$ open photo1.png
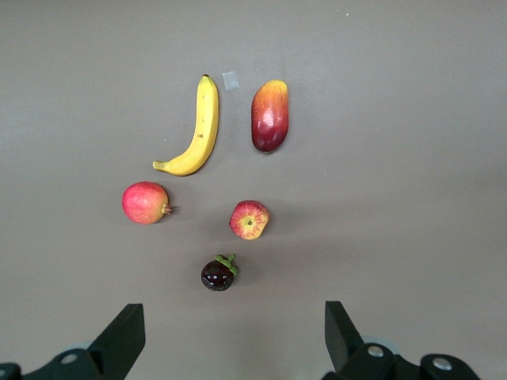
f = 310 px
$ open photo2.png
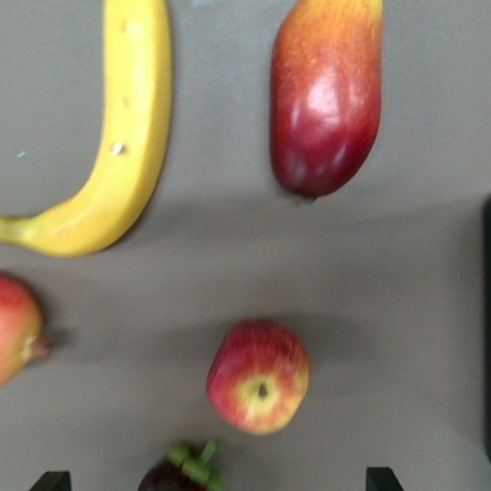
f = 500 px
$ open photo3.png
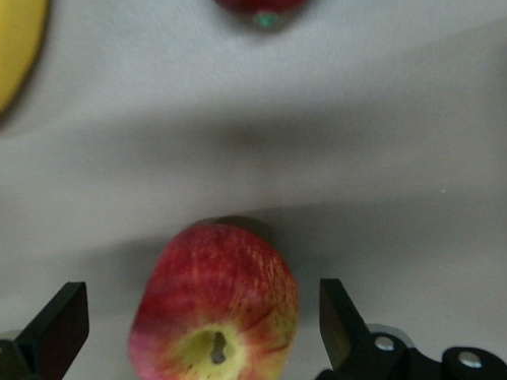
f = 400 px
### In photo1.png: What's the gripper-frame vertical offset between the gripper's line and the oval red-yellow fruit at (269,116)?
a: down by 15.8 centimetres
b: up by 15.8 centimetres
b

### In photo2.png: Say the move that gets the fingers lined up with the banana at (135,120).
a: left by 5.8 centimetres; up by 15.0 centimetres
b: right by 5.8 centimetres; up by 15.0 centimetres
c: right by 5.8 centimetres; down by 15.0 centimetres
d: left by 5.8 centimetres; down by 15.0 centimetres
a

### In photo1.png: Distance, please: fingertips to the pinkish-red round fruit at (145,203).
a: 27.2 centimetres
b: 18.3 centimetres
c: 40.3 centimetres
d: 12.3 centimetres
c

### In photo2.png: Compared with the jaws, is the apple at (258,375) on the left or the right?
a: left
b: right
b

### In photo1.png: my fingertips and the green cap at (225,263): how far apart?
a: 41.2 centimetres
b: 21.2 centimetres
a

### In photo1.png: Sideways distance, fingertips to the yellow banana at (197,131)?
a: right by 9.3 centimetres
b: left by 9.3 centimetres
b

